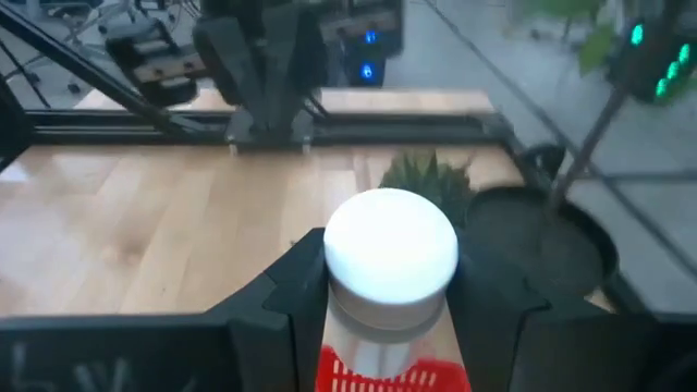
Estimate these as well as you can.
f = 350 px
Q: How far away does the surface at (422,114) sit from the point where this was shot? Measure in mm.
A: 593mm
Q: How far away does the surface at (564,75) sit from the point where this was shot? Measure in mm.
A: 3045mm
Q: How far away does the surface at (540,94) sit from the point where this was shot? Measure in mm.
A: 2756mm
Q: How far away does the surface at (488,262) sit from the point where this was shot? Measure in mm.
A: 83mm
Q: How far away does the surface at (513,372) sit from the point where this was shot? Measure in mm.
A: 65mm
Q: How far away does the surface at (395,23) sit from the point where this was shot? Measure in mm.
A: 239mm
